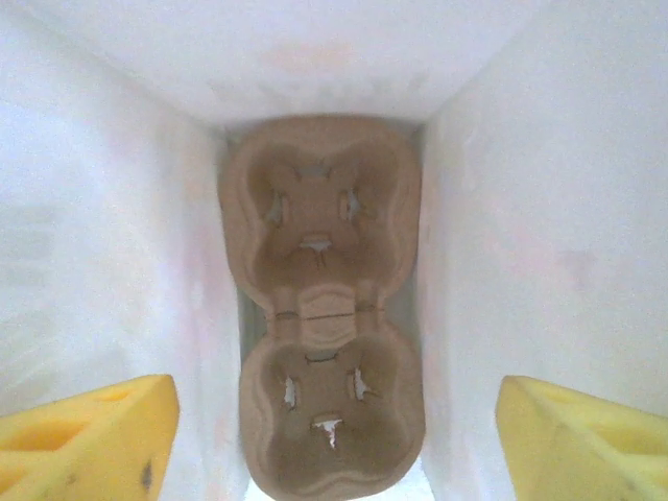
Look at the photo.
Input: how far do the fingers have to go forward to get to the brown pulp cup carrier at (324, 313)
A. 0.47 m
B. 0.06 m
C. 0.24 m
D. 0.12 m
Output: D.
Input: aligned with the brown pulp cup carrier at (324, 313) within 0.05 m?
A. No
B. Yes
Output: A.
